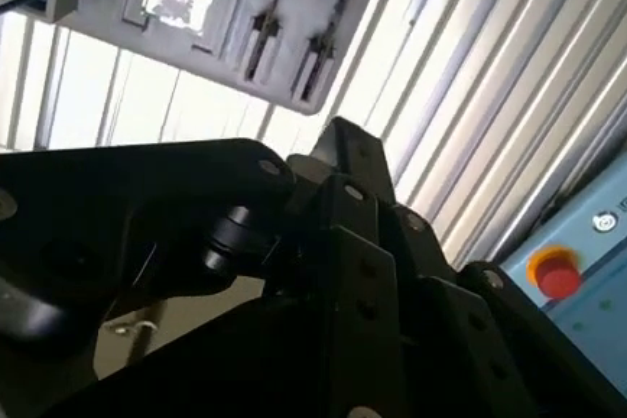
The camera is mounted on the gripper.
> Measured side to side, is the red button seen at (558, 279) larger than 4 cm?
no
